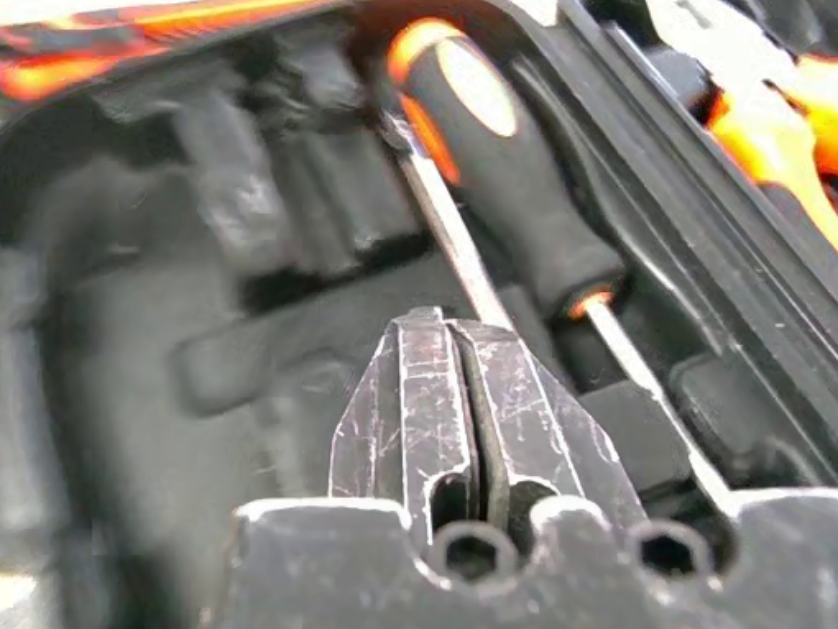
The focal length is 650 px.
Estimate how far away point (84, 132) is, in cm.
14.9
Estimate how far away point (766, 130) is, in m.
0.135
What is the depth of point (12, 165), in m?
0.144
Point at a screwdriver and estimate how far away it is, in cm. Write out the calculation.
Location: (482, 138)
Opposite edges: (533, 294), (603, 242)
Apparent span = √((603 − 533)² + (294 − 242)²) = 87 px
Physical span ≈ 1.7 cm
Depth = focal length × physical span / apparent span = 650 × 1.7 / 87 = 12.7 cm
